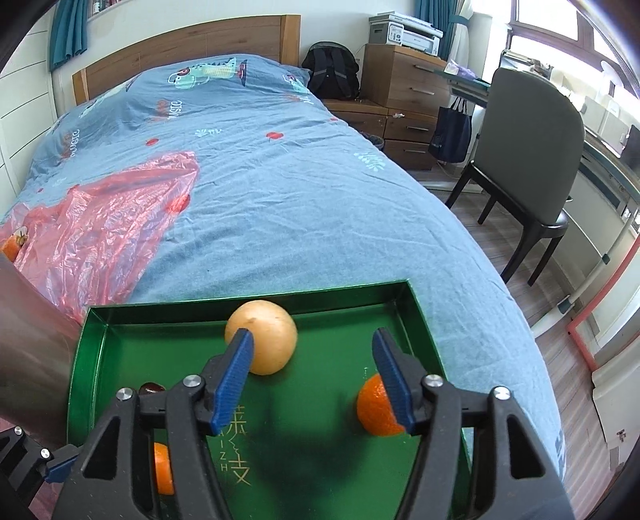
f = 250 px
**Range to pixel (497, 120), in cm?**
Around 54.5 cm.

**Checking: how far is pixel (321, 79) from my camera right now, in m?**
1.111 m from the camera.

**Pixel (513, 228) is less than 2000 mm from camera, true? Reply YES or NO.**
YES

